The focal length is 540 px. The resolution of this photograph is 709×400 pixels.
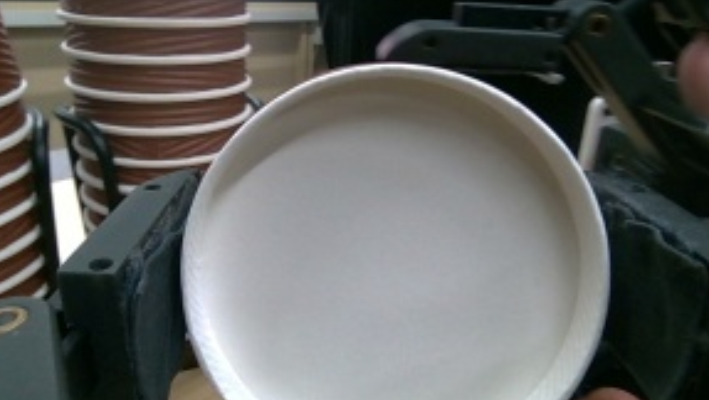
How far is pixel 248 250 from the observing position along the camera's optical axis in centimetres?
8.9

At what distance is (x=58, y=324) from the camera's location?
0.072m

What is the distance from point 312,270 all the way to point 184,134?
0.170 m

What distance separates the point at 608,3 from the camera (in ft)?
0.417

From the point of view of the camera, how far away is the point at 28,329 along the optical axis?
6.5cm

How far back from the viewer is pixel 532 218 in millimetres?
87

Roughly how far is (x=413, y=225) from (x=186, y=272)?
0.038 m

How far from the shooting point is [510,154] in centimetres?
8.7

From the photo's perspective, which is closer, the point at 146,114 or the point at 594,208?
the point at 594,208

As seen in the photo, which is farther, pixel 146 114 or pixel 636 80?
pixel 146 114

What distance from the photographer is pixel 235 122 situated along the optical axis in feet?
0.847

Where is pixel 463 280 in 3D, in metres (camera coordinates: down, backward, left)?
(0.013, -0.087, -0.017)

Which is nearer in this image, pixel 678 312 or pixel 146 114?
pixel 678 312

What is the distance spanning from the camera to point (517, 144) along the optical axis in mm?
87

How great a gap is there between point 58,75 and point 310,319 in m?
1.655

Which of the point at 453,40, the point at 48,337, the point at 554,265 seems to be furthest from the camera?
the point at 453,40

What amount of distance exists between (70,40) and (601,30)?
21.6 centimetres

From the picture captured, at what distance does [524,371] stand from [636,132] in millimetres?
76

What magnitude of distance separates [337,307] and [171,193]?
0.036 meters

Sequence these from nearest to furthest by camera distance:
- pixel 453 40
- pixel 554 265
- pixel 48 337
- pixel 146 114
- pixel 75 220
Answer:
pixel 48 337
pixel 554 265
pixel 453 40
pixel 146 114
pixel 75 220

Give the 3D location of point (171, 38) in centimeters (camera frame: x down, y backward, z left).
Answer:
(-6.8, -22.2, 7.7)

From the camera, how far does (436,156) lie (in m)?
0.089

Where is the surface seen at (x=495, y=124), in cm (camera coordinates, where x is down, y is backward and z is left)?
(-1.2, -8.7, -2.2)
